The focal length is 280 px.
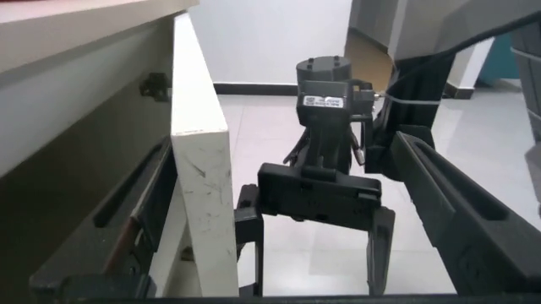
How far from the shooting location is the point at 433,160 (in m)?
0.104

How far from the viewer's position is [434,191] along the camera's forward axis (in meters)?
0.093

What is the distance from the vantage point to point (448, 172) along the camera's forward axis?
0.320ft

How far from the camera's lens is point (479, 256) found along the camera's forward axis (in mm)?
75

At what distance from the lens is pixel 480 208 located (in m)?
0.085

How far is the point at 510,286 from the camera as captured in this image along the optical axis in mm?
67
